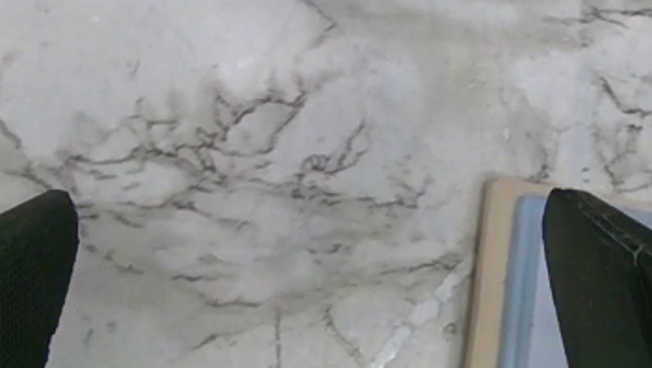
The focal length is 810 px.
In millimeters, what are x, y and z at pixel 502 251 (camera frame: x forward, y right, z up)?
(290, 63, -24)

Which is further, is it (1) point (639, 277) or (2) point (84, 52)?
(2) point (84, 52)

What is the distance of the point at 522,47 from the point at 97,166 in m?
0.16

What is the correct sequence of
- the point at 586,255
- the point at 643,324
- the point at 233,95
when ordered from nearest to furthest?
1. the point at 643,324
2. the point at 586,255
3. the point at 233,95

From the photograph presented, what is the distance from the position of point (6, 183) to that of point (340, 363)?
0.12 meters

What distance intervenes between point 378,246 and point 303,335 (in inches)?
1.53

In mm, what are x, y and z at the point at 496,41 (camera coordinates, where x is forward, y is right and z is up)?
(297, 64, 54)

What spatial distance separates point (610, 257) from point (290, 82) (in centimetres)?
16.6

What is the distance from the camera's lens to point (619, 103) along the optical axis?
321 millimetres

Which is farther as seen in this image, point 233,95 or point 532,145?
point 532,145

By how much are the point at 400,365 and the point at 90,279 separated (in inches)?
4.32

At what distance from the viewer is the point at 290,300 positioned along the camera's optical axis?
269mm

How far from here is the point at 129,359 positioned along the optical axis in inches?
9.82

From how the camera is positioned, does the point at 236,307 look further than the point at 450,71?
No

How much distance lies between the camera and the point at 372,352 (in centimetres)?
28.1

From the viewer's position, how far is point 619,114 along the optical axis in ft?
1.05

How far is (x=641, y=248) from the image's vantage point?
10.9 centimetres

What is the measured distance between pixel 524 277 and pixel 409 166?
0.193 feet

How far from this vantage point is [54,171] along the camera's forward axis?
0.784ft

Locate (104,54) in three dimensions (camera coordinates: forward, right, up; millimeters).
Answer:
(243, -67, 39)

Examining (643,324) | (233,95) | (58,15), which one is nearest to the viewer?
(643,324)

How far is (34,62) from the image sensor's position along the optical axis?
23.5 centimetres

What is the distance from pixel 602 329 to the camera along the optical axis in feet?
0.39
